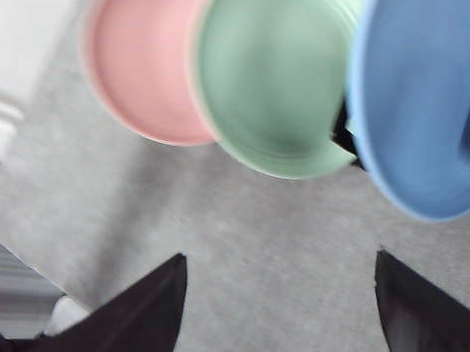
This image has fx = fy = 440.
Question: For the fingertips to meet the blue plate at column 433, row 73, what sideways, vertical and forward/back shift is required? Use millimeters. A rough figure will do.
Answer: 114 right / 13 up / 225 forward

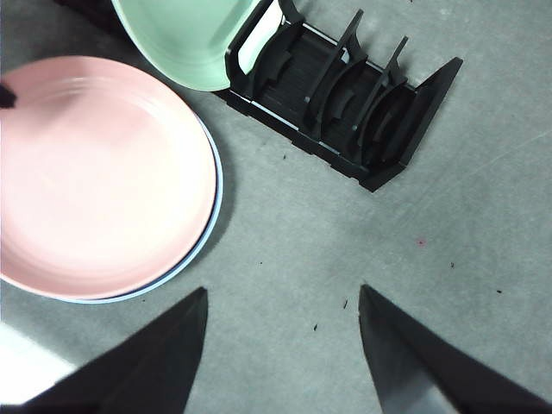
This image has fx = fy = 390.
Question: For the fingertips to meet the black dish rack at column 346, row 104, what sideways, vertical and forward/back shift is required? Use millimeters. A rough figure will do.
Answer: 63 right / 25 up / 296 forward

